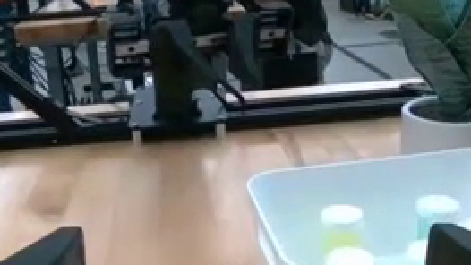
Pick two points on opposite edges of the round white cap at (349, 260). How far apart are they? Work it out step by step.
Real span ≈ 2.6 cm
Opposite edges: (326, 260), (373, 260)
Span in pixels = 373 − 326 = 47 px
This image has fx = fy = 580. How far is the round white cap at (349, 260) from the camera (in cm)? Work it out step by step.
Distance from the camera = focal length × real span / span in pixels = 580 × 2.6 / 47 = 32.1 cm
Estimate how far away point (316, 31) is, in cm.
58.6
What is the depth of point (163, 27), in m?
0.519
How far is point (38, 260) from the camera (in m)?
0.088
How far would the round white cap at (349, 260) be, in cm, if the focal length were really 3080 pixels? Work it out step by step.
Distance from the camera = focal length × real span / span in pixels = 3080 × 2.6 / 47 = 170.4 cm
